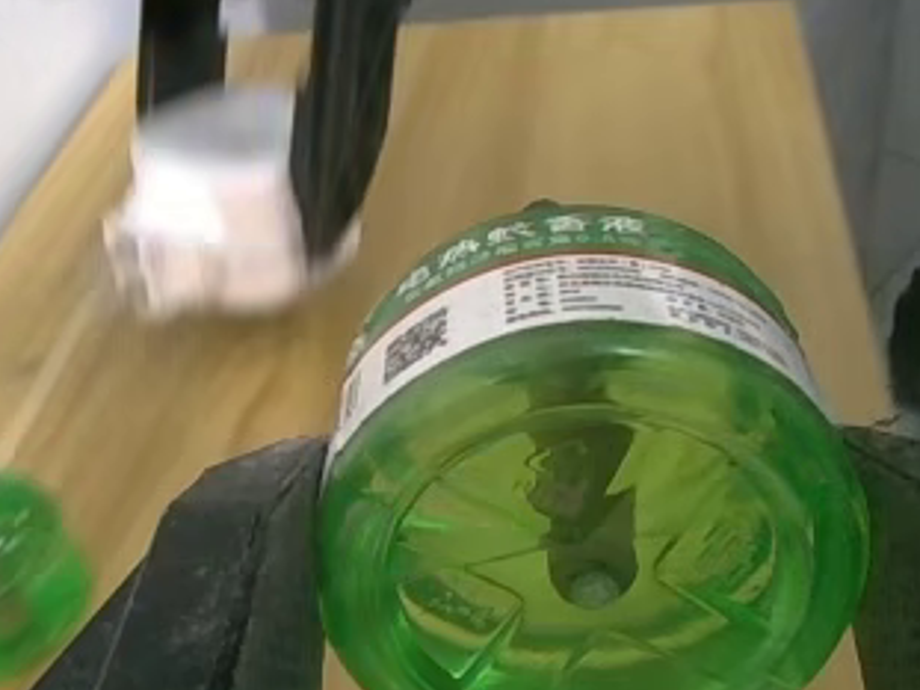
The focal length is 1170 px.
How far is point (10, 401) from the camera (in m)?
0.341
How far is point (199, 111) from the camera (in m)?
0.319
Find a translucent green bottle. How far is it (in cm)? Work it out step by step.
Location: (596, 525)
Edge pixels: (326, 487), (856, 487)
Apparent size = 856 - 326 = 530 px
Real size ≈ 4.0 cm
Distance from the camera = focal length · real size / apparent size = 1170 · 4.0 / 530 = 8.8 cm
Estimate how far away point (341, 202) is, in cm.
31.1
